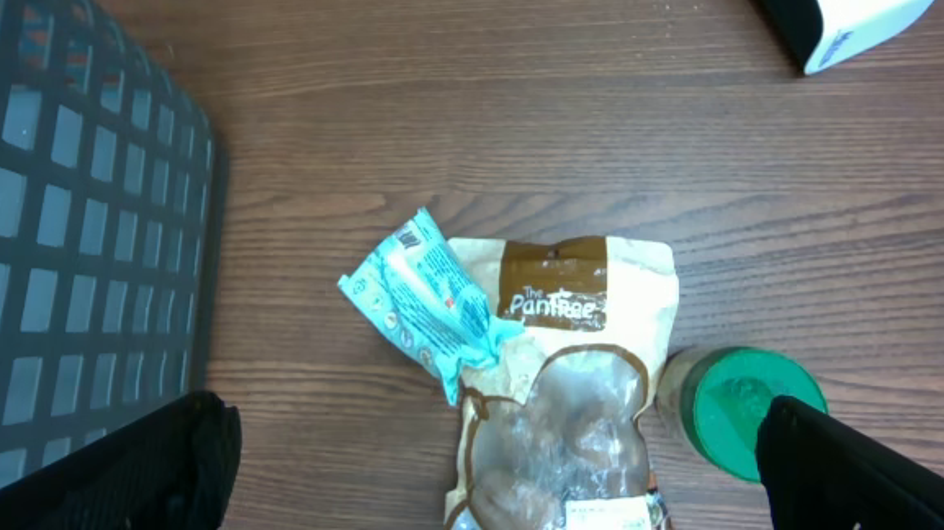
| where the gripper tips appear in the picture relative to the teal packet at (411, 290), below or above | below |
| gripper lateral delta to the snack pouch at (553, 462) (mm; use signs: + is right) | +41 |
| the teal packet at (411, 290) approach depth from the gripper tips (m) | 0.21 |
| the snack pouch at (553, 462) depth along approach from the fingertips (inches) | 6 |
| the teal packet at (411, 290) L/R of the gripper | left |
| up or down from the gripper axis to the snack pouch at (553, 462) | down |
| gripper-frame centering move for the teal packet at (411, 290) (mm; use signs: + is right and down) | -45, +105 |
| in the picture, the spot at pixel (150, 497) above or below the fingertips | below |
